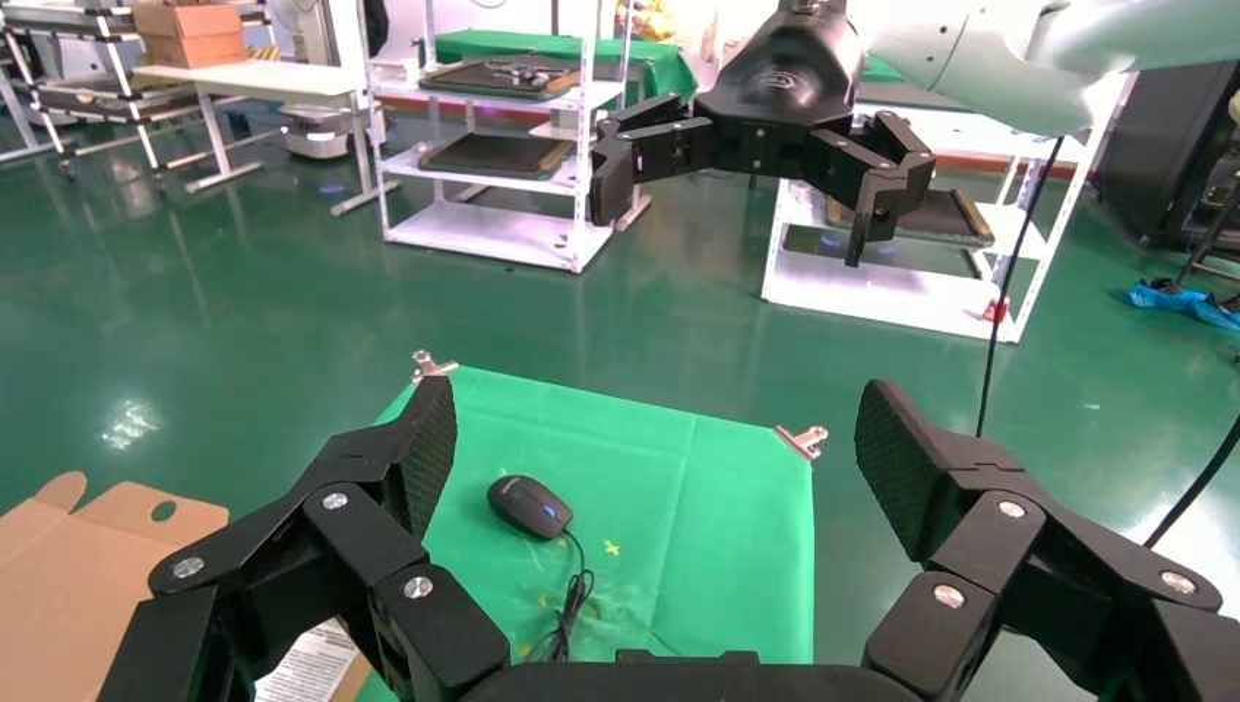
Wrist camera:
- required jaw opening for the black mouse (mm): 57
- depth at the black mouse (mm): 745
